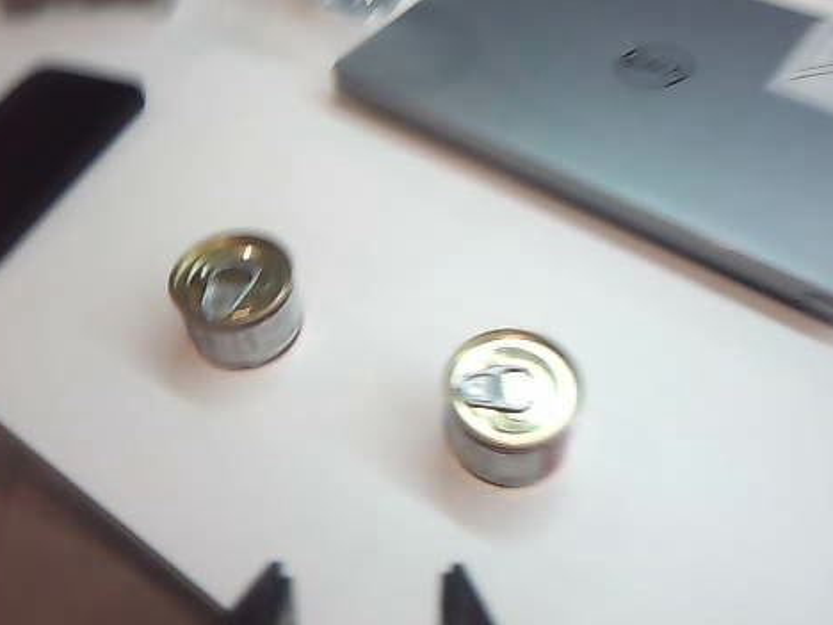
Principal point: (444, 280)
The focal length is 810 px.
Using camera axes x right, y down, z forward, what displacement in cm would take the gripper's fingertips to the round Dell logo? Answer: (13.3, -16.7, 39.3)
